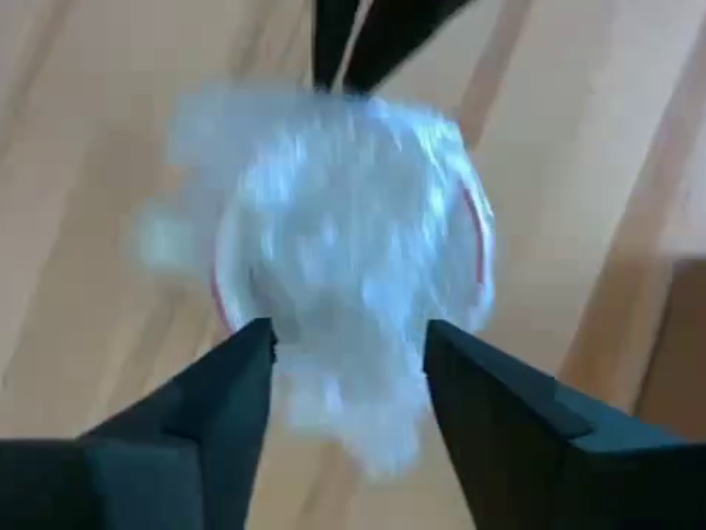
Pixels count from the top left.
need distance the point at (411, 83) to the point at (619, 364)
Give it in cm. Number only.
16.9

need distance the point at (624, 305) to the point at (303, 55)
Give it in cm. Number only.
19.2

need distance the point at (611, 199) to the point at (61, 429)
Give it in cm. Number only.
27.9

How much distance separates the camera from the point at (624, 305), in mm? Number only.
239

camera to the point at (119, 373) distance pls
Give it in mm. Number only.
210

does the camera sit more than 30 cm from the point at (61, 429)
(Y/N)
N

